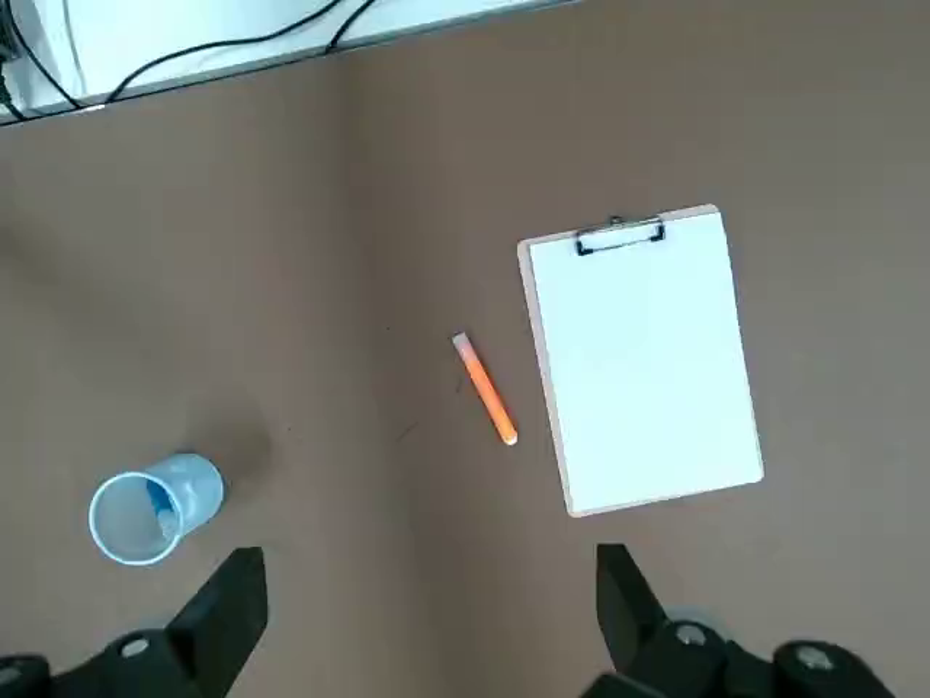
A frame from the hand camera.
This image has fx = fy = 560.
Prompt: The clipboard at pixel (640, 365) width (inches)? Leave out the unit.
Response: 8.6

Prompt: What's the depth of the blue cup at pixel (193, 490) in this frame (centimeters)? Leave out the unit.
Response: 56.6

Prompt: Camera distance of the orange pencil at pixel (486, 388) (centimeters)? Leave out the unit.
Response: 61.2

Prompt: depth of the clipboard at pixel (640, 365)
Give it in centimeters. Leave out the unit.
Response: 61.2

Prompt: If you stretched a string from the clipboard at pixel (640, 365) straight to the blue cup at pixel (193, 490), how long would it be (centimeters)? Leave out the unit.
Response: 48.3

